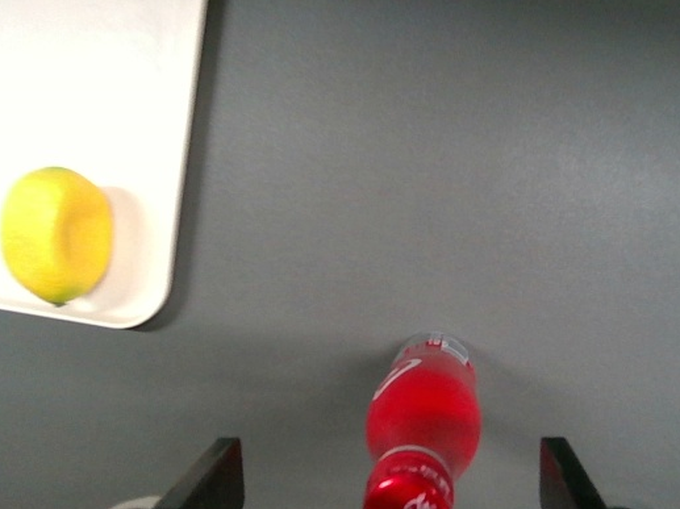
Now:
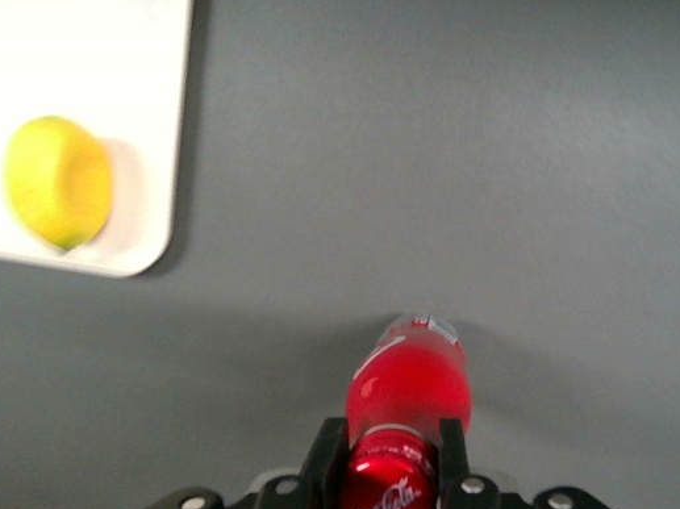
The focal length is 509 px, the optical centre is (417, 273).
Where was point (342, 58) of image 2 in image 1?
[351, 109]
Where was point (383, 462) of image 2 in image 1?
moved
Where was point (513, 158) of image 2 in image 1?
[525, 211]
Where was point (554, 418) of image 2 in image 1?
hidden
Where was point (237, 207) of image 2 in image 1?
[240, 258]
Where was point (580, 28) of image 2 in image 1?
[593, 81]
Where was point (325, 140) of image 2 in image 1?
[332, 191]
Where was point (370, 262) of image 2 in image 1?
[376, 317]
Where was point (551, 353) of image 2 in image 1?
[565, 414]
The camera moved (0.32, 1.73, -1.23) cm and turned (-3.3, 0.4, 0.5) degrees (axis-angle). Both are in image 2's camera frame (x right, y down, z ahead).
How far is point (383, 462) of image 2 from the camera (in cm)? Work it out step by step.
Match in image 1: it moved, so can't triangulate
Estimated depth ≈ 12.6 cm
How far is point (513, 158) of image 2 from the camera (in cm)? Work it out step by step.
Match in image 1: (525, 211)
Lens distortion: small
With the camera's turn undone = (525, 211) rotated by (3.3, -0.4, -0.5) degrees = (522, 180)
Parallax in y = 180 − 158 = 22 px
Pixels from centre = 180 − 273 = -93 px
Depth = (focal length × move down − pixels from centre × move ahead) ÷ parallax = (509 × 1.73 − (-93) × (-1.23)) ÷ 22 = (880.57 − 114.39) ÷ 22 = 766.18 ÷ 22 = 34.8 cm
